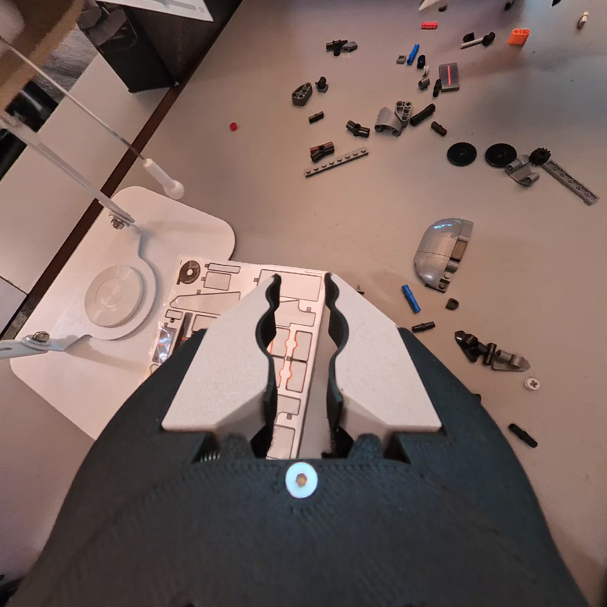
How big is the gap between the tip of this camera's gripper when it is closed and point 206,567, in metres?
0.13

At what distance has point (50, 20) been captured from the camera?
0.366ft

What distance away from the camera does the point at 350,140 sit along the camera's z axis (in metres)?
0.26

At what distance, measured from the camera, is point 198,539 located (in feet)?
0.14

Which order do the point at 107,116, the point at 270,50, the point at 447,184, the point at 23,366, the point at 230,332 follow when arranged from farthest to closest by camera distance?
the point at 107,116
the point at 270,50
the point at 23,366
the point at 447,184
the point at 230,332

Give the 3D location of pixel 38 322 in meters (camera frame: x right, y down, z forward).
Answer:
(-0.272, 0.019, 0.261)

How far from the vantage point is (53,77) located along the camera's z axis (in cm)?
157.6

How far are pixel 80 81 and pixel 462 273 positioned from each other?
54.6cm

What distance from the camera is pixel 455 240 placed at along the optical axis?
0.661 ft

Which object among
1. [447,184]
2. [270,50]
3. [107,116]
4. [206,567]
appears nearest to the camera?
[206,567]

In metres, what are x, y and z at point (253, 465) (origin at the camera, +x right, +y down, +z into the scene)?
(-0.010, 0.033, 0.051)

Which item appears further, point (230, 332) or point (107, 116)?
point (107, 116)

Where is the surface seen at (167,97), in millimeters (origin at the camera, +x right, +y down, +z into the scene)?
(-170, -258, 318)

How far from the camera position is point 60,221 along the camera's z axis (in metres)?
0.30

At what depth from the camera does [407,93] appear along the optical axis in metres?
0.26

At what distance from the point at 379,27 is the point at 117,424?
0.43 meters

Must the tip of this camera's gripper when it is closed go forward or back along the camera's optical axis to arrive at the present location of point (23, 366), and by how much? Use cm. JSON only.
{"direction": "forward", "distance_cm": 9.9}

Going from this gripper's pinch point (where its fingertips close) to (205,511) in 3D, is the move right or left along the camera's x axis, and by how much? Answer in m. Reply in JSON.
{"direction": "left", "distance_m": 0.018}

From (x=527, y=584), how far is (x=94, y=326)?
1.019 ft

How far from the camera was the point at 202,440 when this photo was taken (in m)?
0.06

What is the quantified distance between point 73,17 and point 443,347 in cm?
28.3

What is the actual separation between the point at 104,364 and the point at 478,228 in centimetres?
35.3

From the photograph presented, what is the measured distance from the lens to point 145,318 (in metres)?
0.24

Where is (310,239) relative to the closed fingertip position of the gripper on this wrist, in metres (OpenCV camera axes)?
(0.007, -0.044, 0.086)

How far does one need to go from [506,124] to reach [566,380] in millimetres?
223

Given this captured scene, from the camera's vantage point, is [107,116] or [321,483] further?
[107,116]

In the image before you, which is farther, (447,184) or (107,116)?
(107,116)
